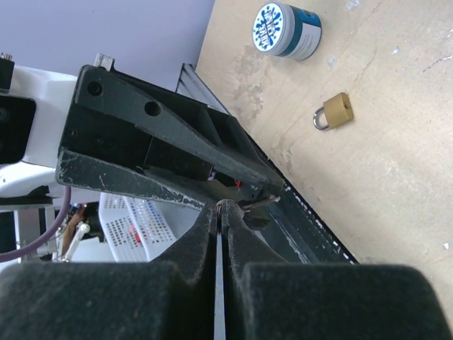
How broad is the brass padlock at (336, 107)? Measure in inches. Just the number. 1.4
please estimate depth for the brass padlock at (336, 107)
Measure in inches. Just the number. 15.3
